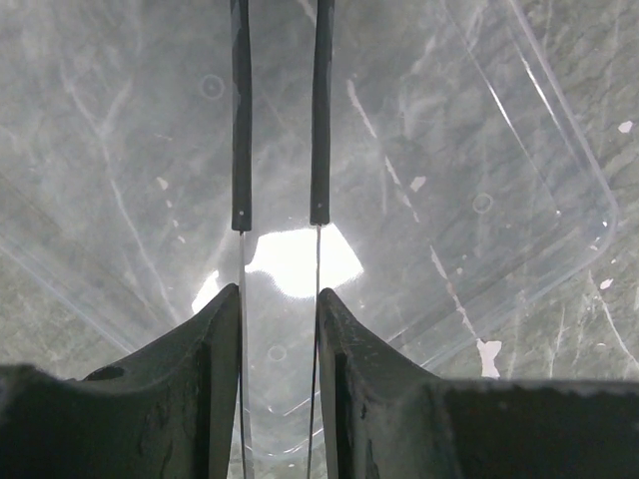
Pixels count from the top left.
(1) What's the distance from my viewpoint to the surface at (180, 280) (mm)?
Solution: 229 millimeters
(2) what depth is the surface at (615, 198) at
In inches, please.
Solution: 9.6 inches
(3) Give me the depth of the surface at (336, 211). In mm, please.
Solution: 226 millimeters
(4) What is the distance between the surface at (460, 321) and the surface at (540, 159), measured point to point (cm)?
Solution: 10.3 centimeters
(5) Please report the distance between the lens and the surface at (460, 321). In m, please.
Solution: 0.265 meters
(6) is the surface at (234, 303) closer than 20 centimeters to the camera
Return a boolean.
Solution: True
